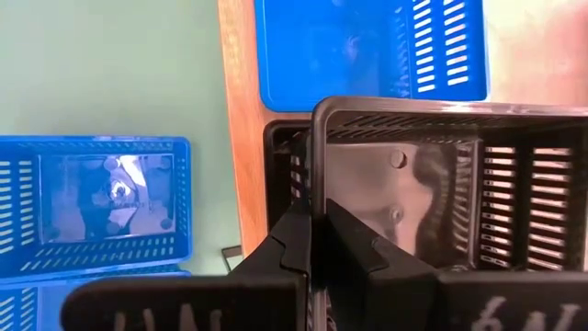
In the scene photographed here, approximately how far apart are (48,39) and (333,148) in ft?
0.997

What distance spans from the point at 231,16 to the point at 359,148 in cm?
11.9

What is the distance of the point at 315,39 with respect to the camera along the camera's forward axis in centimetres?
22.1

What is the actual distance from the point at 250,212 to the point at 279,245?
0.436ft

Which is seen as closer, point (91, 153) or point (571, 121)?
point (571, 121)

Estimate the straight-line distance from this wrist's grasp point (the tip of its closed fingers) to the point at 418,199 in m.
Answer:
0.089

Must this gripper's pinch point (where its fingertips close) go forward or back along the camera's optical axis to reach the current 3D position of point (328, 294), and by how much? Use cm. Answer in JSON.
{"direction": "back", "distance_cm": 2.0}

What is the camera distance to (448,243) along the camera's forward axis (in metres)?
0.180

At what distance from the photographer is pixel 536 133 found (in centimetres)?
15.6

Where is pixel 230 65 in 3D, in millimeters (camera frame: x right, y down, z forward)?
(-41, -66, 193)

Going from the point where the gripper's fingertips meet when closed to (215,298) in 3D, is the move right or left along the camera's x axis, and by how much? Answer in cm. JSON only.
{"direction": "left", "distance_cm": 1.9}

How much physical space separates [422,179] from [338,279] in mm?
118

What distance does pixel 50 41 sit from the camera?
0.919ft

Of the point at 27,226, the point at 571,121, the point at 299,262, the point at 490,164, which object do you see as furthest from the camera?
the point at 27,226

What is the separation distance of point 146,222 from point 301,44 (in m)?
0.236

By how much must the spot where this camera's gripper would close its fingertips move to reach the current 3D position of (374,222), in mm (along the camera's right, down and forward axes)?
(34, 12, 56)

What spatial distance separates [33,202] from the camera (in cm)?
27.1

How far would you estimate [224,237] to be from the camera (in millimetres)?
336

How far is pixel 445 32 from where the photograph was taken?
0.689ft

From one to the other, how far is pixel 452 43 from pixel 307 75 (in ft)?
0.341

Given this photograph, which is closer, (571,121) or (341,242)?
(341,242)

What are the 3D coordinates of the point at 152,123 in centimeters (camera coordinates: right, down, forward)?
(-14.9, -4.5, 31.0)

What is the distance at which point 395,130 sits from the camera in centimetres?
13.7

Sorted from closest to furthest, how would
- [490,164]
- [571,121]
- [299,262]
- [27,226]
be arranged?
1. [299,262]
2. [571,121]
3. [490,164]
4. [27,226]

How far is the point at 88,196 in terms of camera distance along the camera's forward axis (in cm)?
29.1

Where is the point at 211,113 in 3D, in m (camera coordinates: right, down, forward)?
(-0.091, -0.059, 0.330)

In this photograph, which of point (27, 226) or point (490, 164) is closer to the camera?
point (490, 164)
